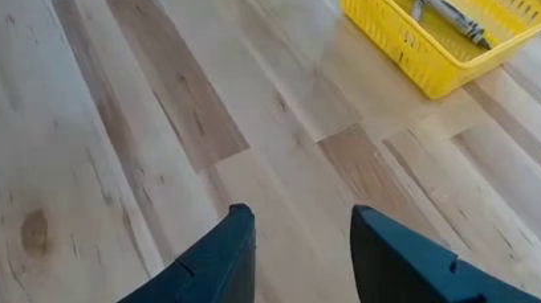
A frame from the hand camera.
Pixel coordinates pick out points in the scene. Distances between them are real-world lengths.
[request] What's the length of the vector from the point at x=129, y=60 to the point at x=277, y=39?
[reply] 0.127 metres
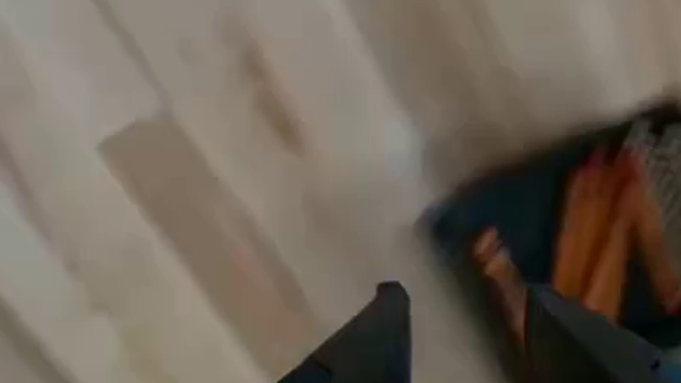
[request] What's the length of the vector from the point at x=290, y=162 to the point at x=250, y=113?
[reply] 0.028 metres
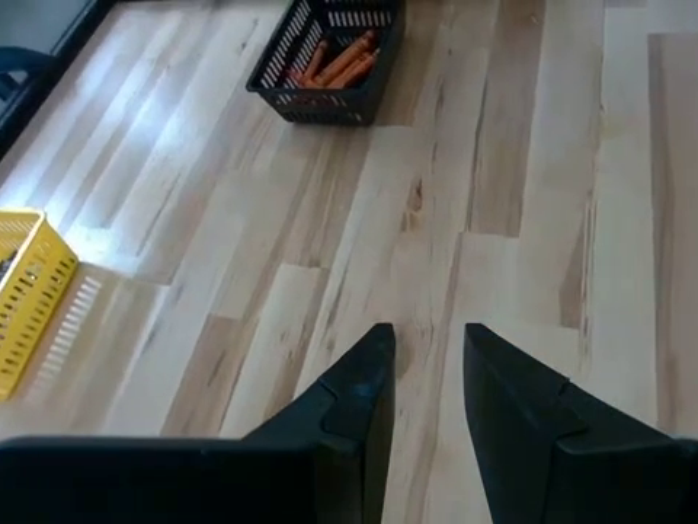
[request] What's the length of the vector from the point at x=112, y=390 to the point at x=454, y=331?
[reply] 0.254 metres
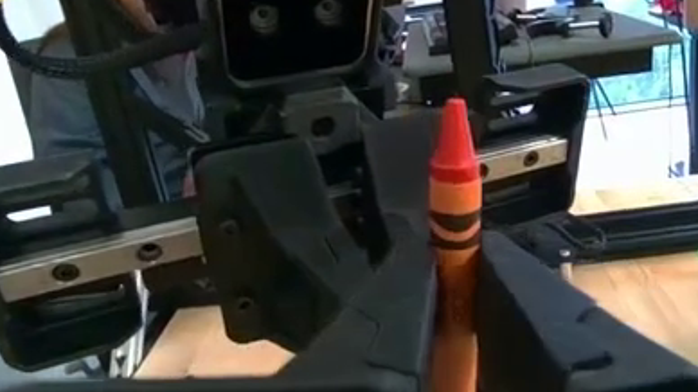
[request] What's the length of the vector from the point at x=202, y=173 to the point at x=598, y=213?
[reply] 0.596 metres
